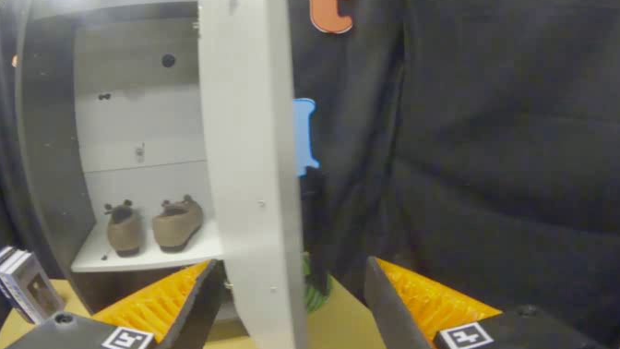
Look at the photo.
Report the depth value at the spot at pixel (203,196). No need to be exact.
81cm
Tell me which of the white shoe cabinet located at (137,78) and the white shelf located at (108,258) sits nearer to the lens.
the white shelf
Please report the distance between the lens and the spot at pixel (521,231). No need to be exact.
73cm
From where the camera stands, is the spot at pixel (98,280) or the spot at pixel (412,37) closer?
the spot at pixel (98,280)
From where this photo was taken, how far away is the spot at pixel (328,30)? No need to be exact.
96cm
Report the depth value at the spot at pixel (292,60). No need to be exact.
97cm
Q: distance between the white shelf located at (108,258) and the white shoe cabinet located at (137,78)? No need to be exact.
52cm
